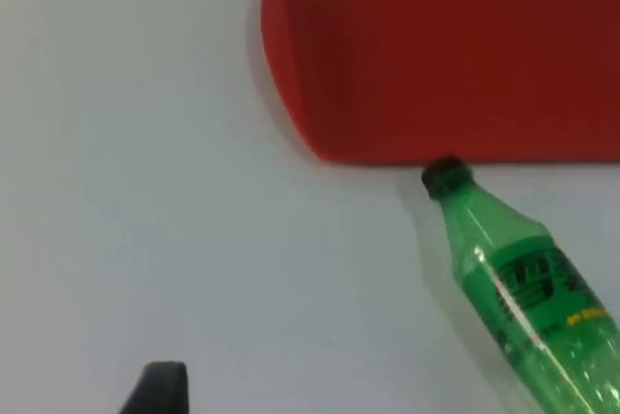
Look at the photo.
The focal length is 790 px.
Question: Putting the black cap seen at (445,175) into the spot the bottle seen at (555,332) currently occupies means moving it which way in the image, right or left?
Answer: right

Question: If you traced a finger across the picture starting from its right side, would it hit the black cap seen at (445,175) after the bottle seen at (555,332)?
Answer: yes

